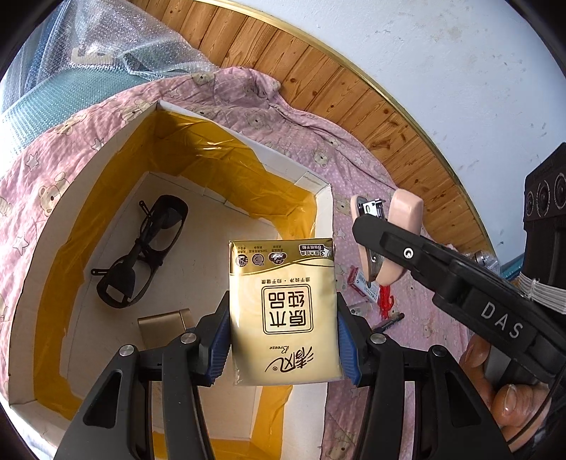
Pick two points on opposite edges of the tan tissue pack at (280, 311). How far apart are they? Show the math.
Actual size: about 5.0 cm
Endpoints: (230, 314), (336, 308)
Size in the image = sqrt((336 - 230)^2 + (314 - 308)^2) = 106 px
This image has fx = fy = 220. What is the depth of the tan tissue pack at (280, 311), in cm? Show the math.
Depth = focal length * actual size / size in the image = 220 * 5.0 / 106 = 10.4 cm
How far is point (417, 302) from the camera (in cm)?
46.7
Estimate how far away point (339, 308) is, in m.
0.100
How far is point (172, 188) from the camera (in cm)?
25.9
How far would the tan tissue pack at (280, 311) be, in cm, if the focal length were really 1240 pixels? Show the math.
Depth = focal length * actual size / size in the image = 1240 * 5.0 / 106 = 58.5 cm
